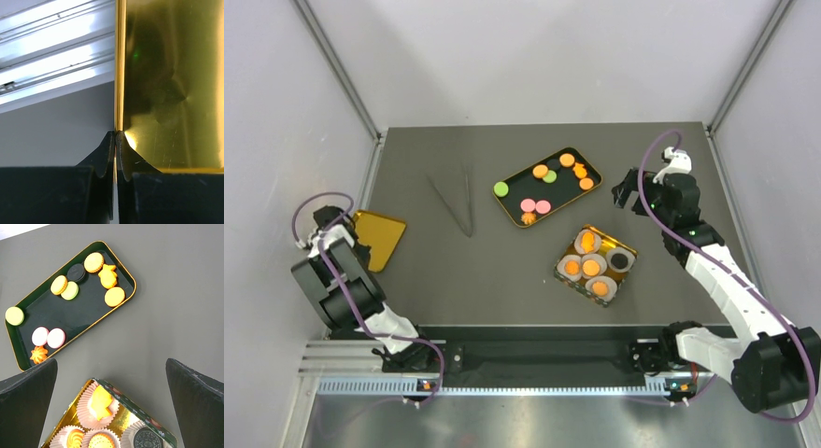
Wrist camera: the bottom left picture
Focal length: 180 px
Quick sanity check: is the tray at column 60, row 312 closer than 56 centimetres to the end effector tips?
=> Yes
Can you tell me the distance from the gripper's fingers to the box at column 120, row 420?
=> ~8.0 inches
